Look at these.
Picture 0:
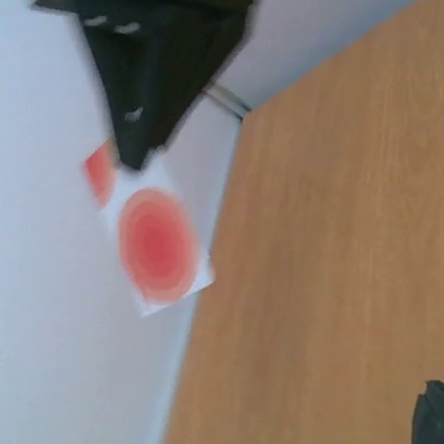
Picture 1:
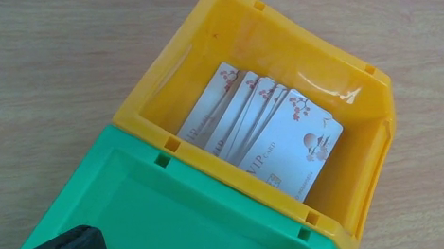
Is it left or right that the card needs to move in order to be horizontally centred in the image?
left

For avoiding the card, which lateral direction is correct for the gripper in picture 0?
right

